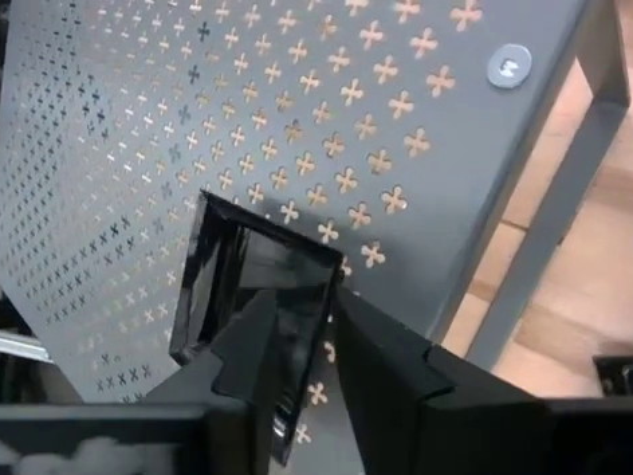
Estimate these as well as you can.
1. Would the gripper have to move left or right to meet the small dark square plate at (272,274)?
left
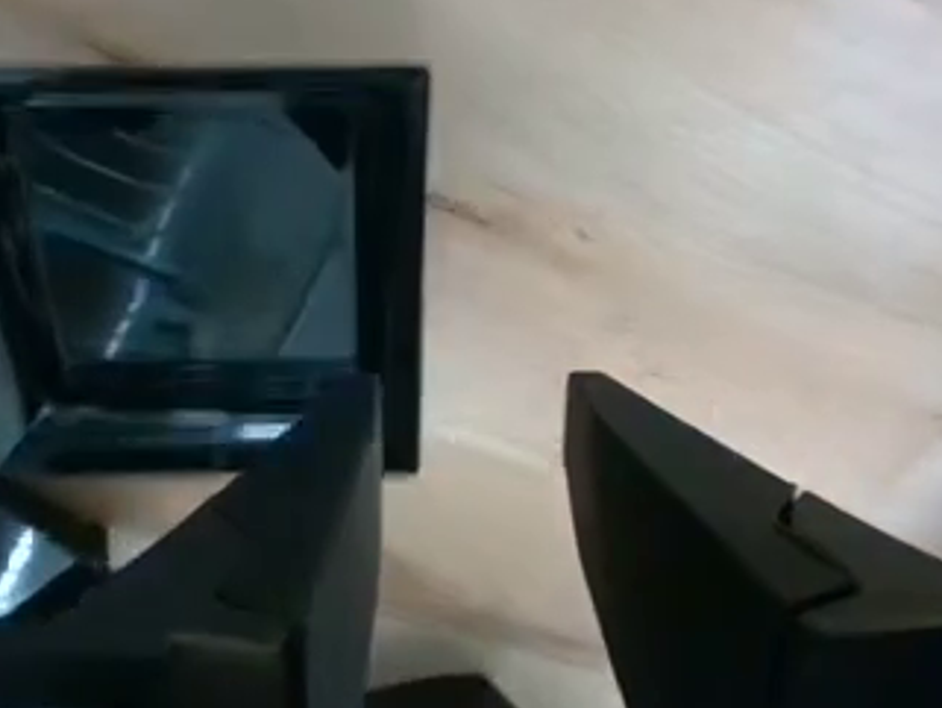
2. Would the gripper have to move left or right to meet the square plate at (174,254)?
left
